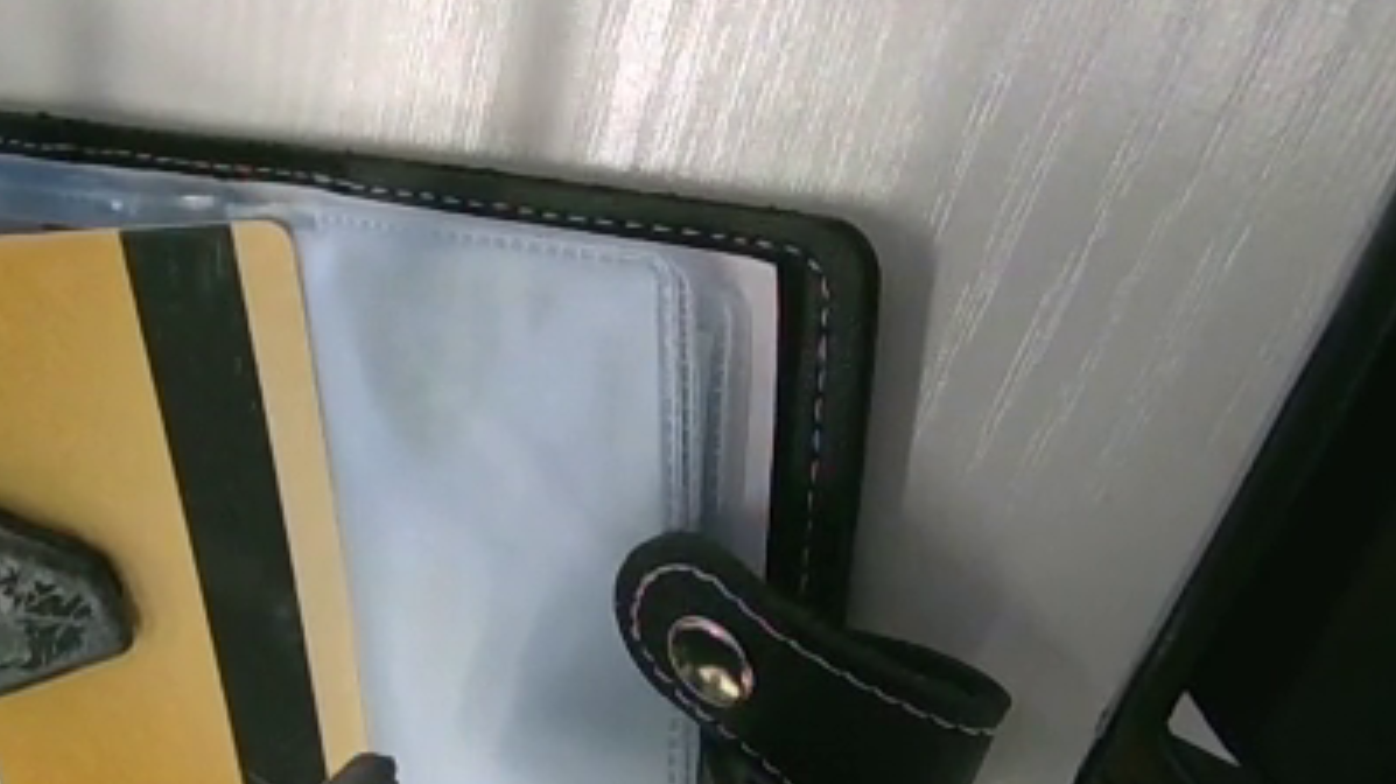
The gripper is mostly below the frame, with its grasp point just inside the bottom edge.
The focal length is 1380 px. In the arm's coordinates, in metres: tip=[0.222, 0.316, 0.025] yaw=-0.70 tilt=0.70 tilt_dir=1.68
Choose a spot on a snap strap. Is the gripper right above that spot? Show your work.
Snap strap: at (816, 708)
Where the gripper would land: (574, 762)
Error right in the image: about 0.031 m
Error up in the image: about 0.018 m
Image right, in the arm's axes = (cos(yaw), sin(yaw)) = (cos(-0.70), sin(-0.70)) = (0.765, -0.644)
Image up, in the arm's axes = (-sin(yaw), cos(yaw)) = (0.644, 0.765)
Move = error right * image right + error up * image up = 0.031 * (0.765, -0.644) + 0.018 * (0.644, 0.765) = (0.035, -0.006) m
Goal = tip + move = (0.222, 0.316) + (0.035, -0.006) = (0.257, 0.310) m
Distance to move = sqrt(0.035^2 + (-0.006)^2) = 0.036 m
Lined up (within 0.02 m)? 0.036 >= 0.02, so no
